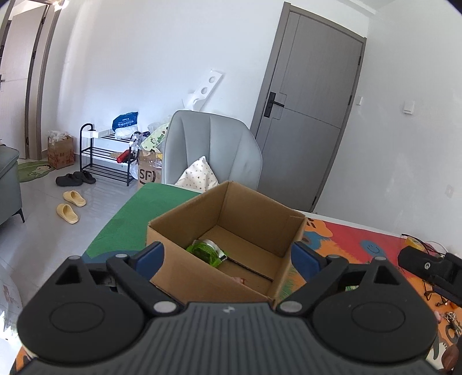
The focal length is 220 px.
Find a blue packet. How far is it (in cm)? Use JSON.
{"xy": [126, 120], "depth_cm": 170.1}
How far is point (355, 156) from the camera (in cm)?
150.4
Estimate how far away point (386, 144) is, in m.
1.133
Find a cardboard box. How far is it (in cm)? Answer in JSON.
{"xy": [61, 156], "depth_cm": 176.1}
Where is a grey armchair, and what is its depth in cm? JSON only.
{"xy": [230, 148], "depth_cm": 94.5}
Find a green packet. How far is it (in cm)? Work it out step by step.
Pixel: (206, 250)
Endpoints: (193, 242), (223, 261)
Size in pixels = sqrt((223 - 193)**2 + (261 - 242)**2) = 36 px
Actual size ~ 5.4 cm
Depth = focal length * actual size / size in pixels = 220 * 5.4 / 36 = 33.0 cm
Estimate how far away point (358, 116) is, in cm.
152.0
